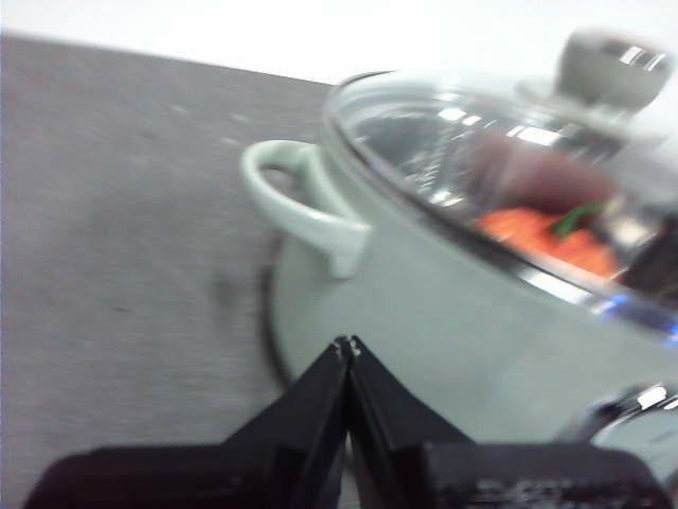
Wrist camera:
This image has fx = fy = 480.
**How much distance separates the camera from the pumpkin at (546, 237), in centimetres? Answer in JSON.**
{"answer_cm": 25.5}

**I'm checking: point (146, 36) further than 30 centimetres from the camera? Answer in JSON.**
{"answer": true}

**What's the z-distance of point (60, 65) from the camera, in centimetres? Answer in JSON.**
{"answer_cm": 54.4}

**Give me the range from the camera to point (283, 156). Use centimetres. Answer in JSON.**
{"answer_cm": 22.0}

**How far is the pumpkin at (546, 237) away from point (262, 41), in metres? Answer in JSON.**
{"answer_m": 0.603}

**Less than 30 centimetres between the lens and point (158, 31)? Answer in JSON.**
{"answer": false}

